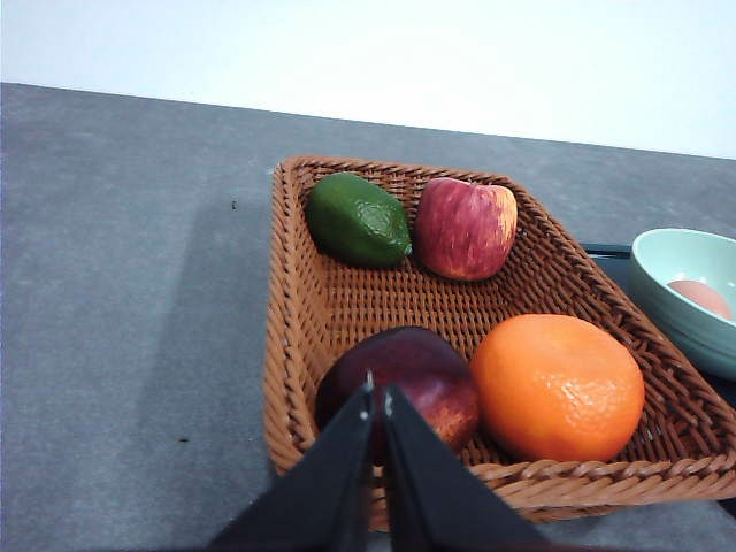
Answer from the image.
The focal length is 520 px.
Q: Any idea how far the red-yellow apple seen at [465, 227] is from the green fruit seen at [358, 220]? Give it in centimeters. Just the number.
A: 7.1
Q: How far does the camera sit from the surface at [340, 66]? Give it in centimeters. Just the number.
A: 67.6
Q: What's the length of the vector from the surface at [340, 66] to the orange seen at [559, 388]? Give it in centimeters. Just the number.
A: 57.2
